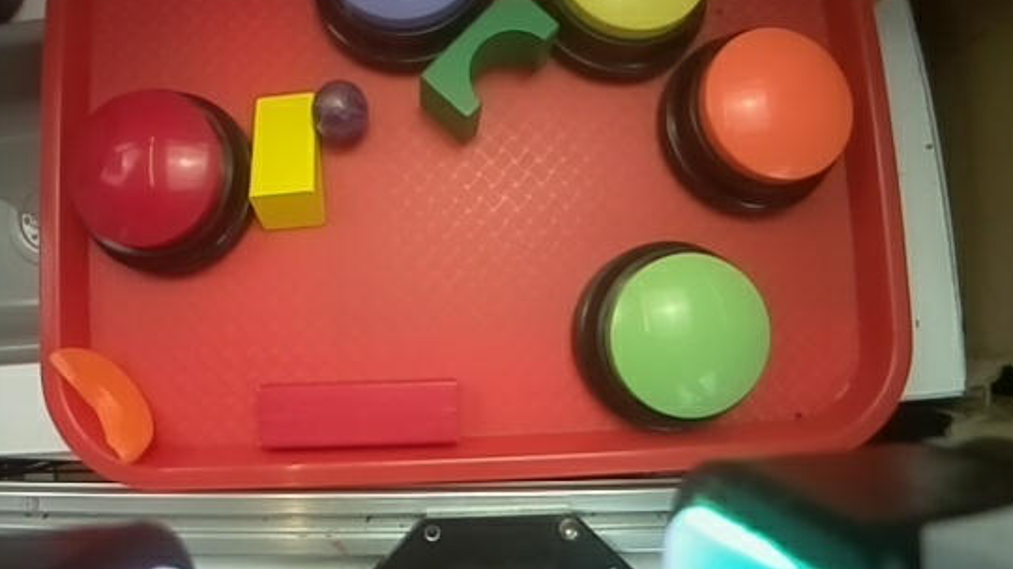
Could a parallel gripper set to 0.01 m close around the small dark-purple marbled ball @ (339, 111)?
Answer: No.
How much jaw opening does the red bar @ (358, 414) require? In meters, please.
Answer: 0.029 m.
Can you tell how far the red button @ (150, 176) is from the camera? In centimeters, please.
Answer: 26.8 cm.
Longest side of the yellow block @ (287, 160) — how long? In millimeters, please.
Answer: 62 mm.
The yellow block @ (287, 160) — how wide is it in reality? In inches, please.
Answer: 1.2 in.
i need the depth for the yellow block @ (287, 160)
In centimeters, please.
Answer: 27.6 cm.
